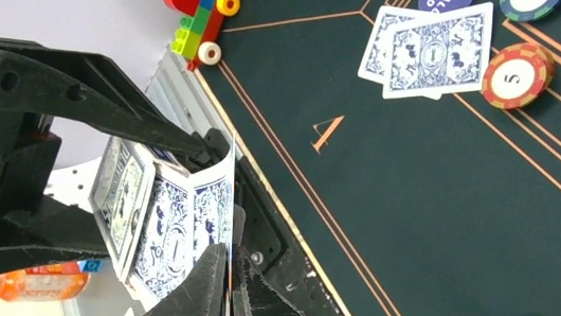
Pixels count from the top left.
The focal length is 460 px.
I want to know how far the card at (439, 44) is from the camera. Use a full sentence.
From where the picture was taken, the card at (439, 44) is about 363 millimetres away.
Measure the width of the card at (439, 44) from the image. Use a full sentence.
The card at (439, 44) has a width of 83 millimetres.
